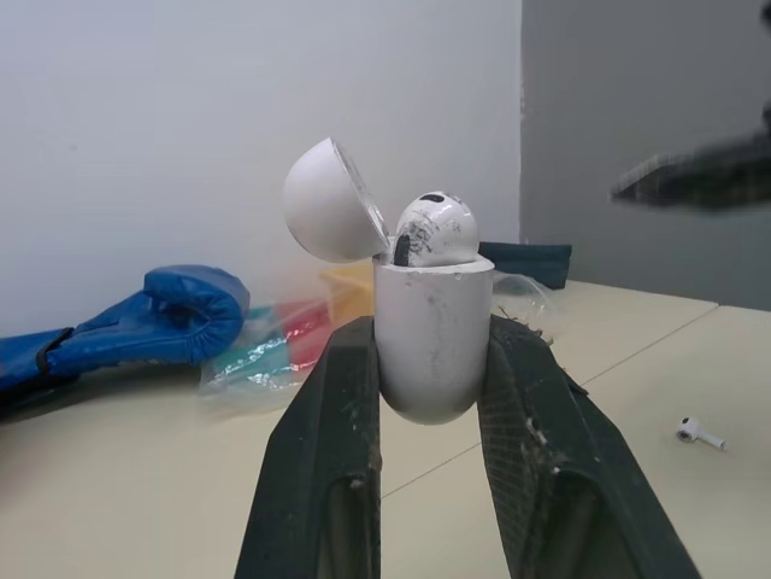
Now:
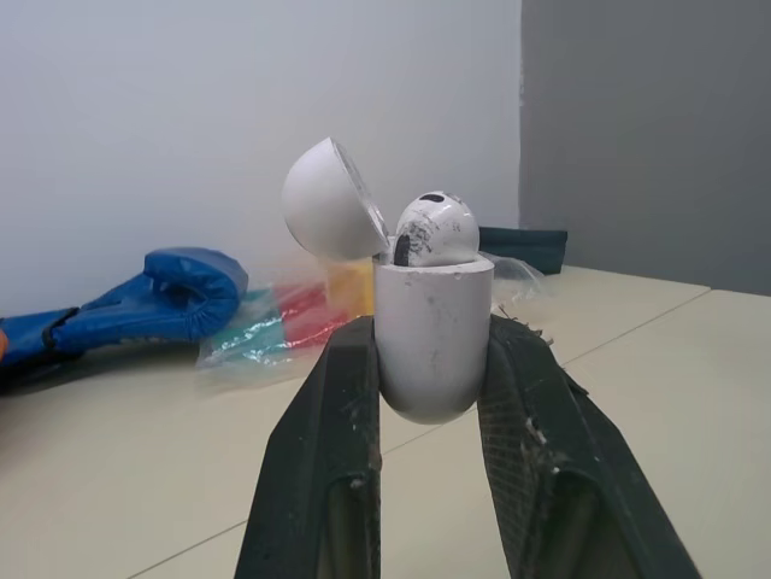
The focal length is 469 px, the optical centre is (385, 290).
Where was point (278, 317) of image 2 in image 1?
[283, 338]
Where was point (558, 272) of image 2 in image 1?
[562, 287]
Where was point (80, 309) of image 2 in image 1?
[75, 330]
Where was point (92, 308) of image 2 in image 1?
[88, 329]
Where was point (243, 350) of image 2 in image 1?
[248, 373]
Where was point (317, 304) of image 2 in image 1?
[322, 324]
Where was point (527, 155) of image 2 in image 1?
[528, 169]
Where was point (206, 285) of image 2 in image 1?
[209, 305]
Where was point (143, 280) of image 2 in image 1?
[142, 299]
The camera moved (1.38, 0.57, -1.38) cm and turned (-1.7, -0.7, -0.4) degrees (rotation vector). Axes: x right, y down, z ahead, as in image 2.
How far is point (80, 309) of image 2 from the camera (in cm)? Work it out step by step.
Match in image 1: (75, 330)
Lens distortion: small
With the camera's turn undone = (75, 330) rotated by (1.7, 0.7, 0.4) degrees = (84, 314)
Parallax in y = 314 - 309 = 5 px, too small to triangulate
Depth ≈ 53.5 cm
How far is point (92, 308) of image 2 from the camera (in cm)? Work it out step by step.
Match in image 1: (88, 329)
Lens distortion: small
With the camera's turn undone = (88, 329) rotated by (1.7, 0.7, 0.4) degrees = (96, 313)
Parallax in y = 313 - 308 = 5 px, too small to triangulate
Depth ≈ 52.7 cm
